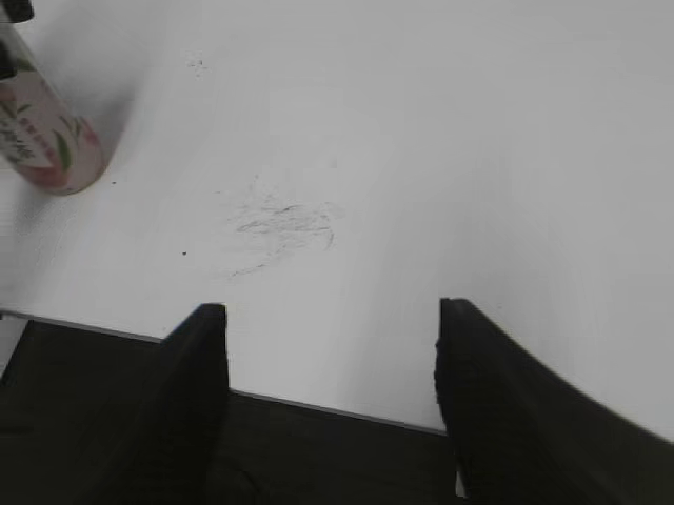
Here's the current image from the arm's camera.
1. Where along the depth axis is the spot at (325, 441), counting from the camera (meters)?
1.081 meters
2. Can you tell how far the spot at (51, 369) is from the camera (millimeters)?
1157 millimeters
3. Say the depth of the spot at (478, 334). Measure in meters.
0.099 meters
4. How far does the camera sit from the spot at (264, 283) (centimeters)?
37.8 centimeters
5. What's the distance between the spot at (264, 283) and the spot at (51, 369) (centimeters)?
101.1 centimeters
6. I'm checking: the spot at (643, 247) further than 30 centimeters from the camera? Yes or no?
yes
